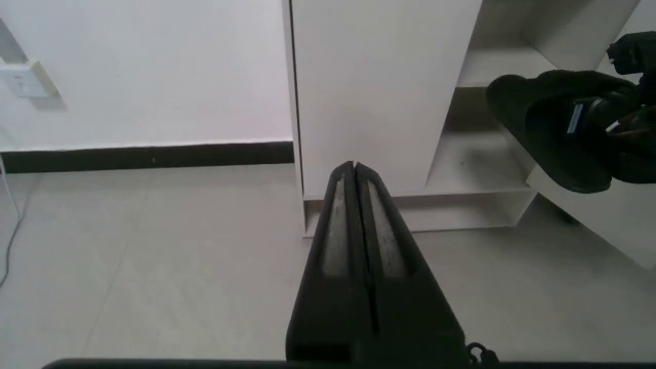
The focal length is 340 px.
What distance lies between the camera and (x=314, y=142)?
494 mm

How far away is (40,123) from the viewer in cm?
68.8

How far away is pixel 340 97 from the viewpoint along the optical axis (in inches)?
17.49

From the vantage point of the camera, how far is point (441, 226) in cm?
70.1

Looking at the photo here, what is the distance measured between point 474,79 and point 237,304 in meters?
0.55

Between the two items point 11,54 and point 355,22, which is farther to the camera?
point 11,54

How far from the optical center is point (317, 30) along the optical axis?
37.8cm

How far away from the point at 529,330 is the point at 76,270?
84.0 centimetres

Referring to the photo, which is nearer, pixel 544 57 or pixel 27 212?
pixel 544 57

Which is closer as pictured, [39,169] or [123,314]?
[123,314]

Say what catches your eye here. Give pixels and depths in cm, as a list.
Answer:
- black slippers (542, 113): 36.1 cm

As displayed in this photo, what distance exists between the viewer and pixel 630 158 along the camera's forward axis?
29.9 cm

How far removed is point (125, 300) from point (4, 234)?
330 mm

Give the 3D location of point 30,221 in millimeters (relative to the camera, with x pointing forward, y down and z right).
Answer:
(687, 68, -624)

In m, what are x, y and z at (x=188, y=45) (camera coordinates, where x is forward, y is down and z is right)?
(0.607, -0.266, -0.256)

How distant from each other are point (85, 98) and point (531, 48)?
862mm

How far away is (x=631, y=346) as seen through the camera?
0.56 meters

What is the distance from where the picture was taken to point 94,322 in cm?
56.3
